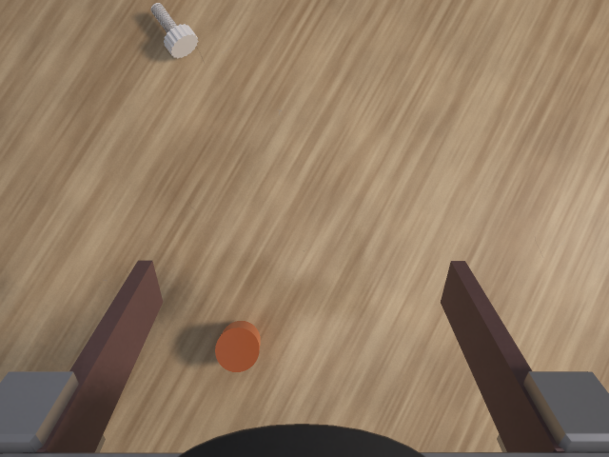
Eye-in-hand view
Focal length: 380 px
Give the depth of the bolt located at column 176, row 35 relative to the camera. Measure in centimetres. 22.3cm
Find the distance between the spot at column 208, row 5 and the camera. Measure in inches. 9.7in
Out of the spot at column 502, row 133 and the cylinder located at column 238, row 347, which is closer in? The cylinder located at column 238, row 347
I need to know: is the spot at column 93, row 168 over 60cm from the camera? No
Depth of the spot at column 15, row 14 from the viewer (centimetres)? 23.4cm
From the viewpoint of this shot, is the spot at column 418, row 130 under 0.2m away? No
